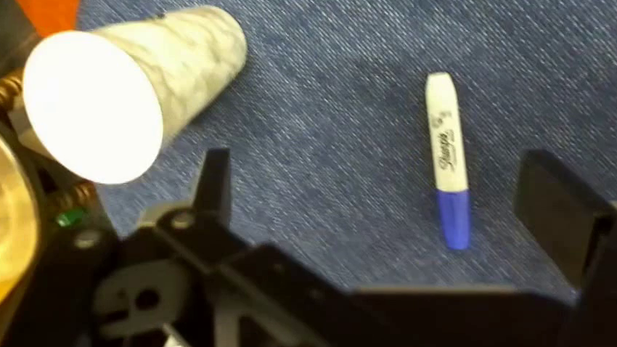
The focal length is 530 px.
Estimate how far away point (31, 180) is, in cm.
81.9
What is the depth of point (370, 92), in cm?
39.2
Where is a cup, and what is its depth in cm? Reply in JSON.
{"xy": [124, 79], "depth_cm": 28.3}
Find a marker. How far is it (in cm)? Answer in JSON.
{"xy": [440, 88], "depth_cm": 36.3}
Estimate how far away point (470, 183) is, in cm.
39.0
